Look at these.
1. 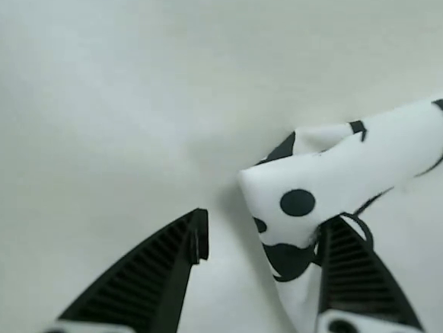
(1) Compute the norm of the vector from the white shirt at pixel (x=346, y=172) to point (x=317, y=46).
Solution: 4.9 centimeters.
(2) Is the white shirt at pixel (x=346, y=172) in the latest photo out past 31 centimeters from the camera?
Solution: No.
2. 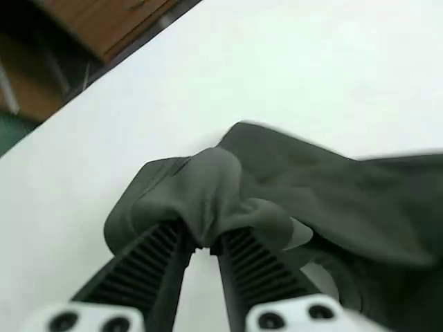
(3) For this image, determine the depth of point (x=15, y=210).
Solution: 37.8 centimeters.
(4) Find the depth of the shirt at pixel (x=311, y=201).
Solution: 25.6 centimeters.
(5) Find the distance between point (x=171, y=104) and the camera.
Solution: 34.7 centimeters.
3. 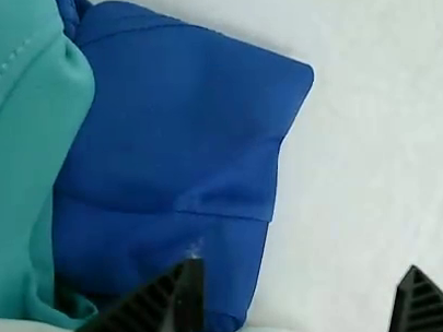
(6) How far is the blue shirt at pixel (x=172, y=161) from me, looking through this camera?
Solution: 16.0 centimeters.
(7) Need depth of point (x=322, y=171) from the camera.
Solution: 18.7 centimeters.
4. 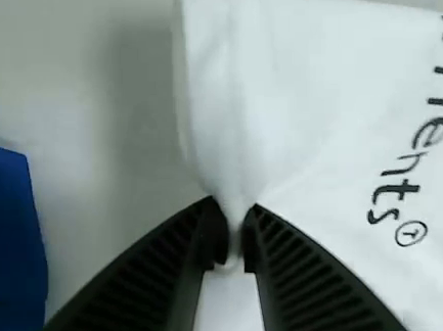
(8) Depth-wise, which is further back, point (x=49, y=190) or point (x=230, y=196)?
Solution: Point (x=49, y=190).
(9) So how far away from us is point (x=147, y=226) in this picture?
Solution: 18.2 centimeters.
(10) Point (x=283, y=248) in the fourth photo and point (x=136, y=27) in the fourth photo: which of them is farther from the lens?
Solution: Point (x=136, y=27) in the fourth photo.
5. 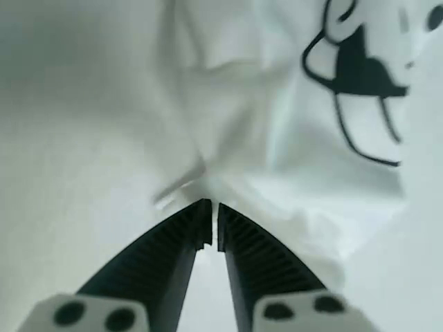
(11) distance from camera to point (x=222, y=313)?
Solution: 20.3 centimeters.
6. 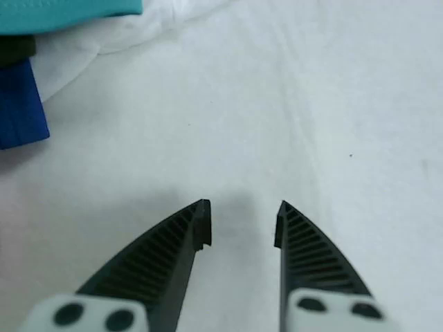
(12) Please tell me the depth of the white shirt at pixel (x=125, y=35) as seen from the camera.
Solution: 14.2 centimeters.
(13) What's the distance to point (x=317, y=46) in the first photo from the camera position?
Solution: 13.2 centimeters.
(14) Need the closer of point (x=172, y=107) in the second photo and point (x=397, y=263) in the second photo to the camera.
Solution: Point (x=397, y=263) in the second photo.
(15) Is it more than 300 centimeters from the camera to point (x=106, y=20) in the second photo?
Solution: No.
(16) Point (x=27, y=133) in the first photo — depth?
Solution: 14.8 centimeters.
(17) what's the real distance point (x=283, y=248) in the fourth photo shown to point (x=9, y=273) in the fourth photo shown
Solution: 11.7 centimeters.
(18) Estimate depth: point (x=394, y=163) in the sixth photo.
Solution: 14.6 centimeters.
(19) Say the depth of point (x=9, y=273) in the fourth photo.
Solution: 17.9 centimeters.
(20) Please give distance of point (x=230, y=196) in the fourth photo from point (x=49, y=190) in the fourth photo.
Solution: 7.7 centimeters.
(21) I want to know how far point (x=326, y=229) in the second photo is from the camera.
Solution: 24.3 centimeters.
